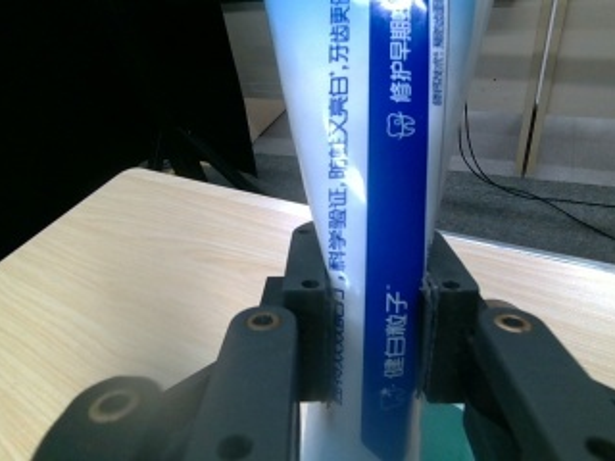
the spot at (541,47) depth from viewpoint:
1.18 m.
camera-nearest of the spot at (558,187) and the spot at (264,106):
The spot at (558,187).
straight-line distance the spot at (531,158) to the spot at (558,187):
0.13 m.
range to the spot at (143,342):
0.39 m.
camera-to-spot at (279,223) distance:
0.47 m.
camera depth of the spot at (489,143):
1.47 m.
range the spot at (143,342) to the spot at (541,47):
1.31 m.
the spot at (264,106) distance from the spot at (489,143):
1.09 m.
